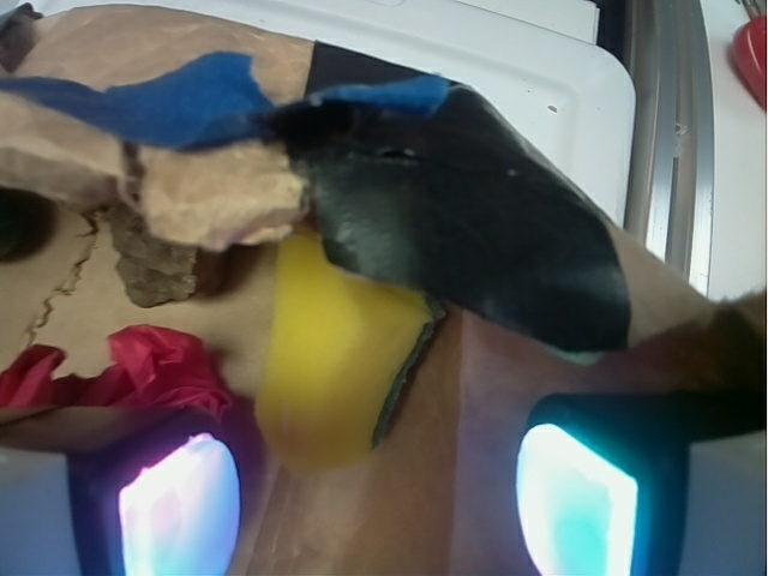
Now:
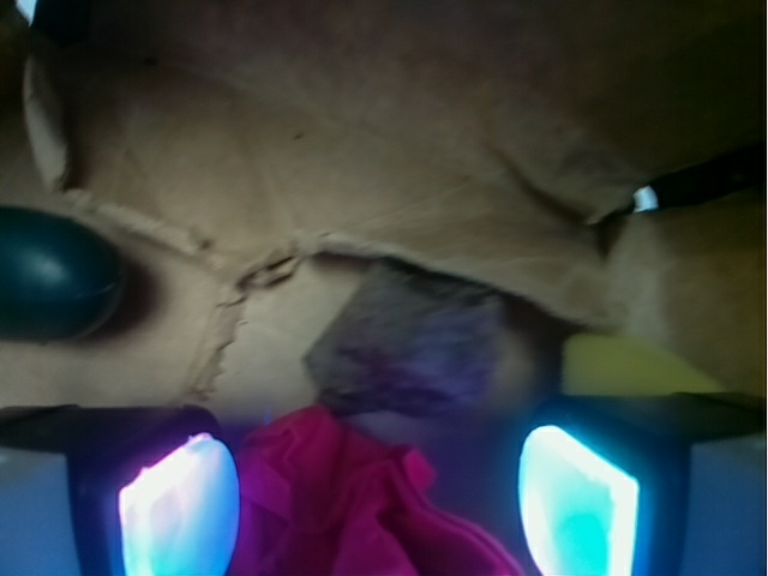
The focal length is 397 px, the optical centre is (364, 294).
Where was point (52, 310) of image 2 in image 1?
out of view
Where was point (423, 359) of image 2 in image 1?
[137, 250]
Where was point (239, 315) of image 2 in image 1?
[90, 242]
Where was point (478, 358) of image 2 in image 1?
[179, 250]
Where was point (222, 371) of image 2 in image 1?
[78, 277]
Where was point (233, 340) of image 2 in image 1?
[86, 258]
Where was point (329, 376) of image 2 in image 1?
[122, 273]
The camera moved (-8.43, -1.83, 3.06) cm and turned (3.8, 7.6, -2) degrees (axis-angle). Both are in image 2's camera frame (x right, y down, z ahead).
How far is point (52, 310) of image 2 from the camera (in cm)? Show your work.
Match in image 1: out of view, so can't triangulate
Depth ≈ 7.2 cm
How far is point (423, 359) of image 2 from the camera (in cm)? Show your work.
Match in image 1: (137, 250)
Lens distortion: small
With the camera's turn undone = (137, 250) rotated by (-3.8, -7.6, 2) degrees = (64, 264)
Disparity in x = 64 - 423 = -359 px
Pixels from centre = 64 - 364 = -300 px
Depth = (focal length · move right - pixels from centre · move ahead) / disparity = (397 · (-8.43) - (-300) · 3.06) / (-359) = (-3346.71 - (-918)) / (-359) = -2428.71 / (-359) = 6.8 cm
